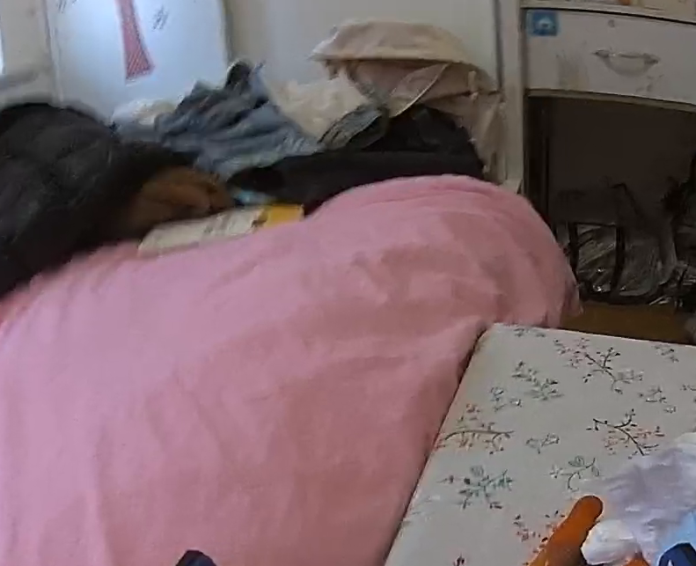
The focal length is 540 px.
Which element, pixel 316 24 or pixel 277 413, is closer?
pixel 277 413

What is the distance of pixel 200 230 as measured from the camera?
0.757 m

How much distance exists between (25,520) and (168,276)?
335 mm

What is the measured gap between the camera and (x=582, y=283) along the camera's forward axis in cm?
135.0

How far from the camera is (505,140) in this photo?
3.379 feet

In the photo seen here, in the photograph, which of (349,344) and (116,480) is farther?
(349,344)

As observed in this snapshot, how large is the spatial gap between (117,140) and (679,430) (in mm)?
830

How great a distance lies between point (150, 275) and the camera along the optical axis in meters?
0.583

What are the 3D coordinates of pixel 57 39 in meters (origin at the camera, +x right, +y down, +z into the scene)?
(-0.881, -0.771, 1.341)

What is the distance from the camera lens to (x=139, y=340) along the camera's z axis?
438 millimetres

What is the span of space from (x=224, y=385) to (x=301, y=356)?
59 millimetres

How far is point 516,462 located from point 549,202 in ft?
4.207

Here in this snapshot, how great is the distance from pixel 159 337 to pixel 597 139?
1.458 meters

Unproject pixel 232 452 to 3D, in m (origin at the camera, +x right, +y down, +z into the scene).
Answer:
(-0.070, 0.096, 0.303)

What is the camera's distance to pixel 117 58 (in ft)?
4.282

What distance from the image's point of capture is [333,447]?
319 millimetres

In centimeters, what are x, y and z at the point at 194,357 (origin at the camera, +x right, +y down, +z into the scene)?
(-11.4, 5.1, 38.8)

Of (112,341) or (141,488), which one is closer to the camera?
(141,488)

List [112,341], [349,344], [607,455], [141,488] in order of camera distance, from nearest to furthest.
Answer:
[141,488]
[607,455]
[349,344]
[112,341]

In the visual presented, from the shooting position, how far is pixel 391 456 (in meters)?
0.325

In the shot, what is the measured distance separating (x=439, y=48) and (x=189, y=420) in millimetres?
809

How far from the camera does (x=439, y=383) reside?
15.23 inches

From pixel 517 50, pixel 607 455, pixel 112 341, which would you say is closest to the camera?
pixel 607 455
